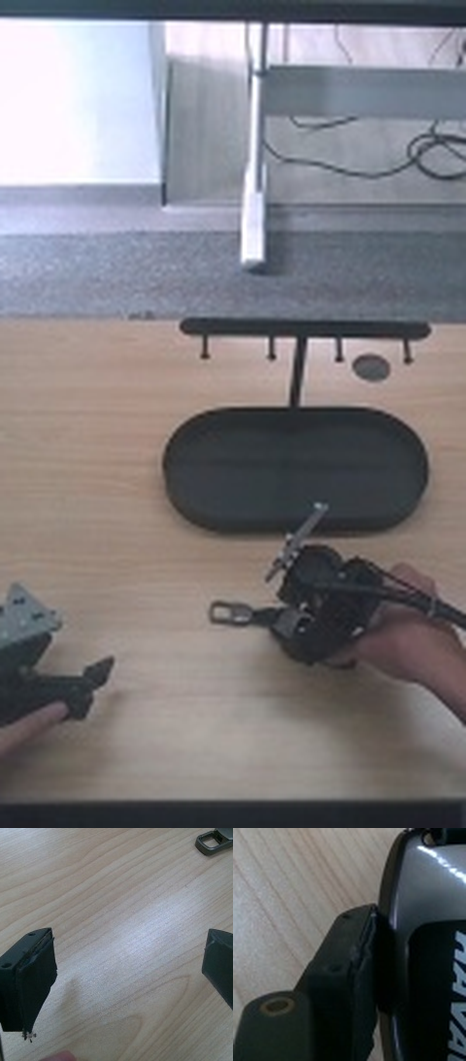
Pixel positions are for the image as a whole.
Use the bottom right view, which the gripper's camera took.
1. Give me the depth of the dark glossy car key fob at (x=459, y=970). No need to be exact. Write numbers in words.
seventy-nine millimetres
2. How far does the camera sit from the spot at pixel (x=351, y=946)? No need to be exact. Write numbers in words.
seventy-eight millimetres
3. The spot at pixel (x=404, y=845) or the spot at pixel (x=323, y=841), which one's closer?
the spot at pixel (x=404, y=845)
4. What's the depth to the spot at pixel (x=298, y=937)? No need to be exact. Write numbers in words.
one hundred seventeen millimetres
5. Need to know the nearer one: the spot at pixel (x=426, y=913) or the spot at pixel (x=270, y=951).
the spot at pixel (x=426, y=913)
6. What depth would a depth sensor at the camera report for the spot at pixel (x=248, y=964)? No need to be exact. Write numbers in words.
one hundred twenty-one millimetres
